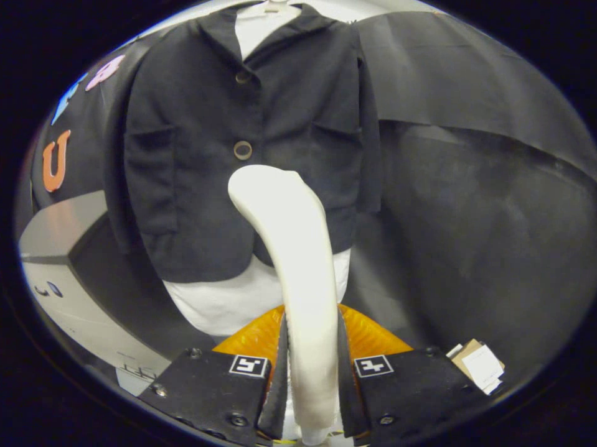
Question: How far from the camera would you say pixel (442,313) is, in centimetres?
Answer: I'd estimate 33.4 cm.

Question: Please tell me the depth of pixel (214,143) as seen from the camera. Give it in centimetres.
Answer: It's 15.3 cm away.

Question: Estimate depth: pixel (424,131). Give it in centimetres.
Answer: I'd estimate 34.1 cm.

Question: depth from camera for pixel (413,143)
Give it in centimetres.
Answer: 37.9 cm or so.

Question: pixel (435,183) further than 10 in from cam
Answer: Yes.

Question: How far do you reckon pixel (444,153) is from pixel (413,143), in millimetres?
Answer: I'd say 87 mm.

